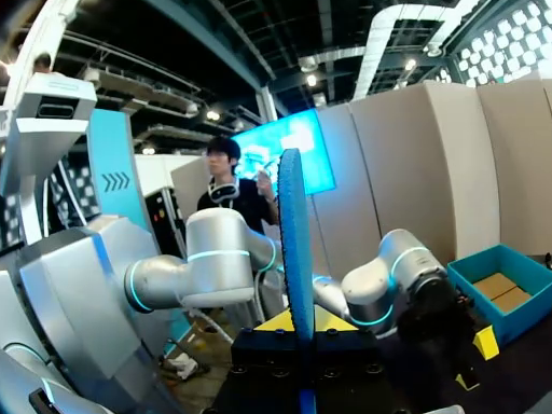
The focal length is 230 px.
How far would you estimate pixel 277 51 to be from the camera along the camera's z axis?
4.70m

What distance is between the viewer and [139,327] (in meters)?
0.41

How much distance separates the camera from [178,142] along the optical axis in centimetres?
542.0

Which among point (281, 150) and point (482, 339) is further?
point (281, 150)

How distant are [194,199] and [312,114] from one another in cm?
161.0

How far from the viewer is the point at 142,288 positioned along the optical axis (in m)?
0.40

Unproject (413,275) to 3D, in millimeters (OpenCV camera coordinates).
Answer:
(236, 117, 328)

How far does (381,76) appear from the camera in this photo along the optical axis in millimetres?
5249

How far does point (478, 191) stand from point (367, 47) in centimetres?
446.6

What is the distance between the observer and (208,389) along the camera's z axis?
1343mm

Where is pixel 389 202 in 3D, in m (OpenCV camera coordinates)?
(0.966, -0.053, 1.769)

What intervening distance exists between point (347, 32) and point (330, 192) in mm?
4652

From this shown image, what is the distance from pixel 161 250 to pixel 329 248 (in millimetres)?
1946

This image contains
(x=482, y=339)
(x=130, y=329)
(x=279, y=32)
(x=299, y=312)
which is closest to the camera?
(x=299, y=312)

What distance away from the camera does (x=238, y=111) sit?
5.95 m

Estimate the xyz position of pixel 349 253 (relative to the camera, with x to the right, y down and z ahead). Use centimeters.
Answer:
(67.8, 43.2, 198.4)

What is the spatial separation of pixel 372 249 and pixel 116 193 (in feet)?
8.60

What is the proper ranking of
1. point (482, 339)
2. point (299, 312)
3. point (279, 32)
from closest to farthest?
point (299, 312), point (482, 339), point (279, 32)

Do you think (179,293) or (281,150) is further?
(281,150)

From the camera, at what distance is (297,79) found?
540.0 centimetres

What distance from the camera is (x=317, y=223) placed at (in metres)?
2.02

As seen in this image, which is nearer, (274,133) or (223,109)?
(274,133)

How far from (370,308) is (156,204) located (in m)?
2.77
